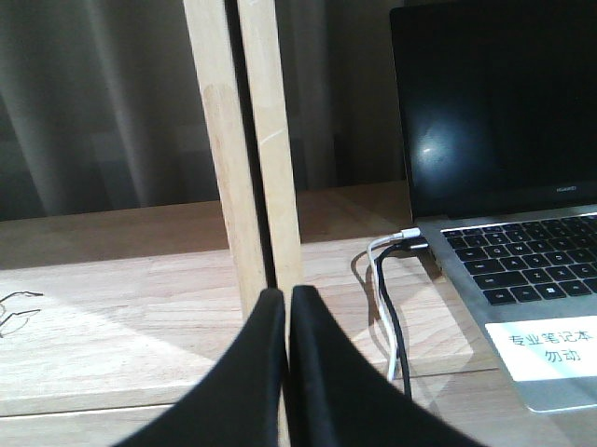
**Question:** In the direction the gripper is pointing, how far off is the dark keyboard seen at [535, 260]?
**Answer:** About 24 cm

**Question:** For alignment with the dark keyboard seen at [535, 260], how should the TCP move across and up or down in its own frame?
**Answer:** 21 cm to the right; 11 cm down

